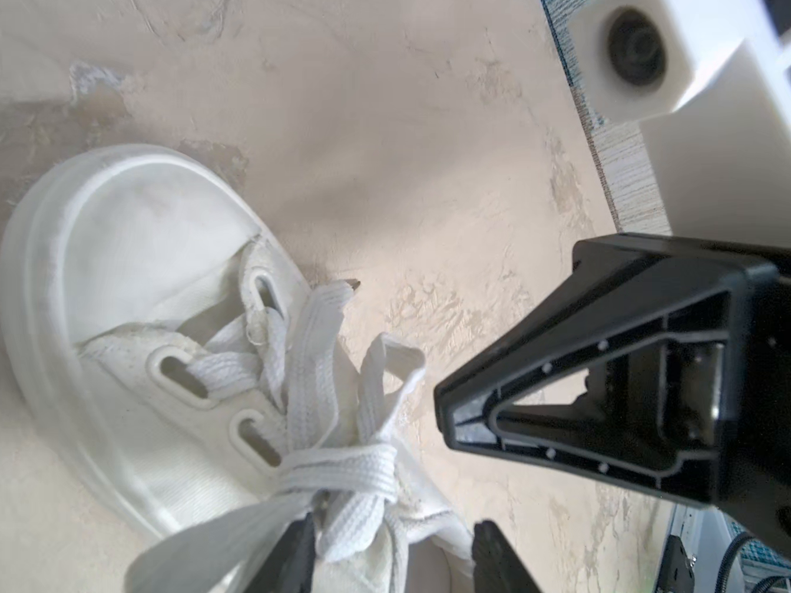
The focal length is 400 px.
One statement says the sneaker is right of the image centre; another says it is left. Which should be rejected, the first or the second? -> the first
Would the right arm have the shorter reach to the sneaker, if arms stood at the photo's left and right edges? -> no
